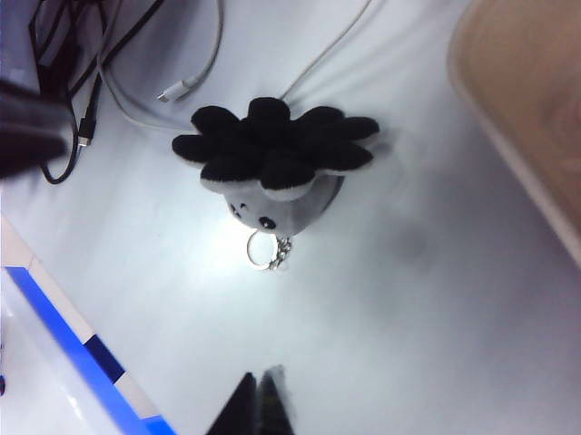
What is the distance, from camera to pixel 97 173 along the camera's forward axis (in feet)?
1.178

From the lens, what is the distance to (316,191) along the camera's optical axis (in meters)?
0.201

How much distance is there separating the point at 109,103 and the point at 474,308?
0.328 m

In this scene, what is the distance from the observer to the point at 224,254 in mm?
265

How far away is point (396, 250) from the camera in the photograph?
0.201 meters

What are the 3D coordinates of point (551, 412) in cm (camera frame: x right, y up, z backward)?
(9.9, -7.7, -16.0)

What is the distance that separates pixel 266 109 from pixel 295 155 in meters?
0.051

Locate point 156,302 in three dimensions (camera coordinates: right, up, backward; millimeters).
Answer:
(-100, -62, -299)

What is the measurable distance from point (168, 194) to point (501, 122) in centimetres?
23.6

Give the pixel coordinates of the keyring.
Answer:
(259,249)

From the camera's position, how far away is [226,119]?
0.207 metres

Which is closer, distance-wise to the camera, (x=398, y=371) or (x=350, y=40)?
(x=398, y=371)

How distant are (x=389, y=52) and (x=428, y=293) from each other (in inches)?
4.83

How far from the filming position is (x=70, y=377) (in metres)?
0.360

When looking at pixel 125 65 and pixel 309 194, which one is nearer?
pixel 309 194

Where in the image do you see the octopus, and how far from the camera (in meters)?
(273, 154), 0.183 meters

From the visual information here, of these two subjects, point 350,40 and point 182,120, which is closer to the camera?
point 350,40

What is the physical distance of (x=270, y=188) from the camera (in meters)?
0.168

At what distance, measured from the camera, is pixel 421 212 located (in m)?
0.196
